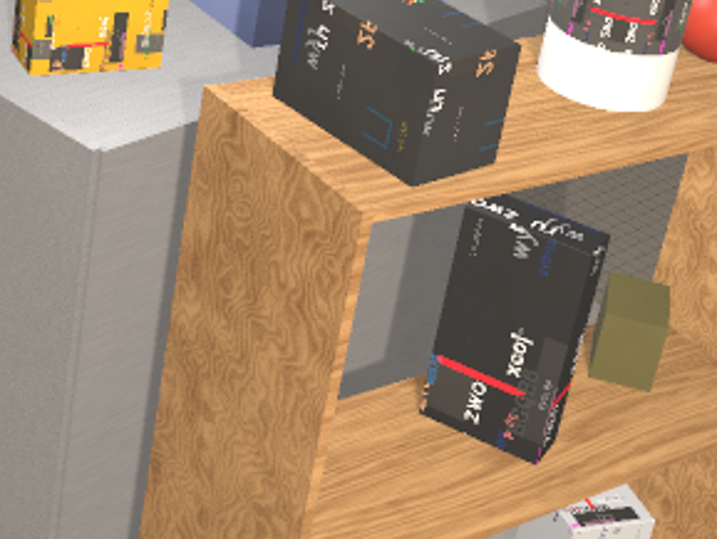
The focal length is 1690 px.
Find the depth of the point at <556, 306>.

45.4 in

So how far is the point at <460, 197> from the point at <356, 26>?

4.4 in

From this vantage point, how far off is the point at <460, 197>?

37.5 in

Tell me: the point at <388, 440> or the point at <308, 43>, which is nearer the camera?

The point at <308, 43>

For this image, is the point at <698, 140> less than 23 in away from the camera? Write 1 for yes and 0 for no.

0

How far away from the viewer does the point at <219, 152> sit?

39.8 in

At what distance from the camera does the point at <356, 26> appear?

37.2 in

